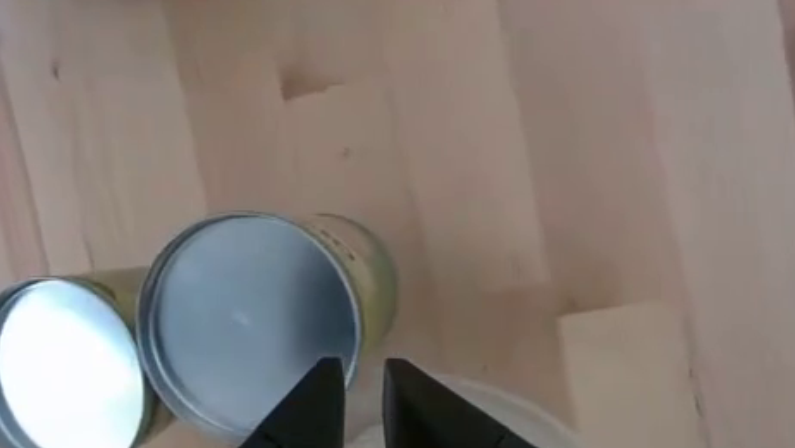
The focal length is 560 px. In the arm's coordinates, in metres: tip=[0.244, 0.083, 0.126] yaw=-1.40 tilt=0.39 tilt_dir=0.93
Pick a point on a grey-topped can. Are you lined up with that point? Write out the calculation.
Grey-topped can: at (69, 409)
Where the gripper would land: (429, 305)
Gap right in the image ~ -0.107 m
Gap up in the image ~ -0.027 m
Image right, in the arm's axes = (cos(yaw), sin(yaw)) = (cos(-1.40), sin(-1.40)) = (0.170, -0.985)
Image up, in the arm's axes = (-sin(yaw), cos(yaw)) = (0.985, 0.170)
Move = gap right * image right + gap up * image up = -0.107 * (0.170, -0.985) + (-0.027) * (0.985, 0.170) = (-0.045, 0.101) m
New position = tip + move = (0.244, 0.083) + (-0.045, 0.101) = (0.199, 0.184) m
Length of the move = sqrt((-0.045)**2 + 0.101**2) = 0.111 m
Lined up (within 0.02 m)? 0.111 >= 0.02, so no
